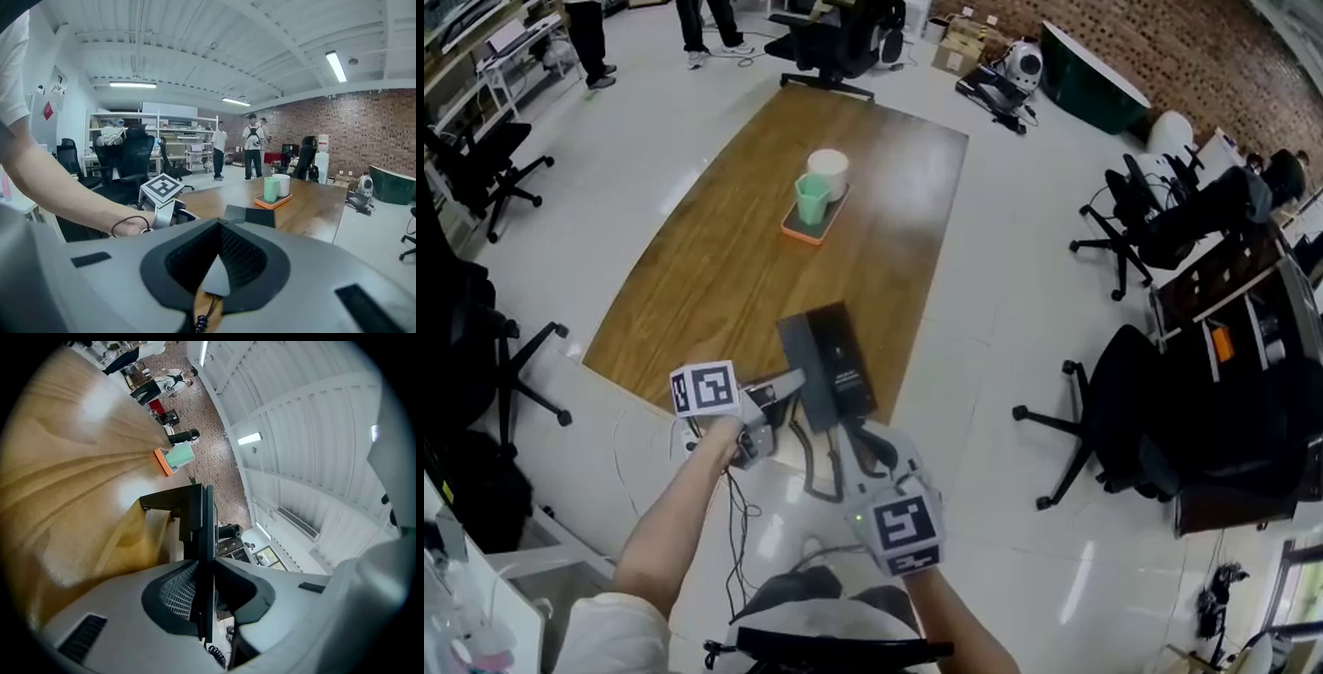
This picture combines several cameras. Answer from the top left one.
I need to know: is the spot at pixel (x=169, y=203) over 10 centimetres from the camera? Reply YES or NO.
YES
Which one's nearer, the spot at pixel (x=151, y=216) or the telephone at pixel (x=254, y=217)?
the spot at pixel (x=151, y=216)
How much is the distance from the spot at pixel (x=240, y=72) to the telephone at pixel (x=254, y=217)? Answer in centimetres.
336.6 centimetres
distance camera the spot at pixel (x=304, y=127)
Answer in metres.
2.786 metres
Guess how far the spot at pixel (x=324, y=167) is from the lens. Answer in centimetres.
210.3 centimetres
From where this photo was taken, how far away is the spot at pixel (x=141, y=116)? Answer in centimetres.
303.1 centimetres
